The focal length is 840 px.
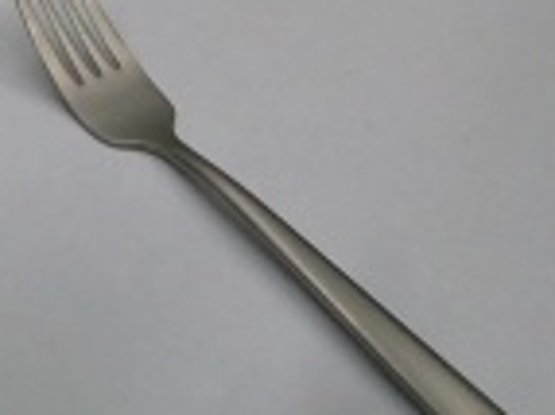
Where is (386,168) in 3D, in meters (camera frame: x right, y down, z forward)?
(0.026, -0.010, 0.213)

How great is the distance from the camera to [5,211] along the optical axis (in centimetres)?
18.3

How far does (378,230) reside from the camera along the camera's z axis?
19.9 centimetres

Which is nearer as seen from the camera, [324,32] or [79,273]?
[79,273]

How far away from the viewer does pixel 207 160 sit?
0.20 m

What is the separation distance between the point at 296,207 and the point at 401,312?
0.03 metres

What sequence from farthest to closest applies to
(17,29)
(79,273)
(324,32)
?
(324,32) → (17,29) → (79,273)

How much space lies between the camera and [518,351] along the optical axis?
0.18 m

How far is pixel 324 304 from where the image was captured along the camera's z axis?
0.18 meters

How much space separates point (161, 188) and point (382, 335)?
6.0 cm

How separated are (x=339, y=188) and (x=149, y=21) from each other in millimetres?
78

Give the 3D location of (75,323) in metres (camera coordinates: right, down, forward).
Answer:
(-0.041, 0.023, 0.168)

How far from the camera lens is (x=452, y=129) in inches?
8.91

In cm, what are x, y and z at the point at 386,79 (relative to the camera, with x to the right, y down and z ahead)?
(2.9, -3.6, 23.6)

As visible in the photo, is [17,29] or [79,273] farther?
[17,29]

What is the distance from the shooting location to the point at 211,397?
0.535 ft

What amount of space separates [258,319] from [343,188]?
45 mm

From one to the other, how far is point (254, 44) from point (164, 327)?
0.10 m

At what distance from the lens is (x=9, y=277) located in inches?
6.79

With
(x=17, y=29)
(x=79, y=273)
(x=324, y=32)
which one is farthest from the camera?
(x=324, y=32)

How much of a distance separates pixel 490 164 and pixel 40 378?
0.406 feet

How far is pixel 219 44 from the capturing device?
0.771 feet
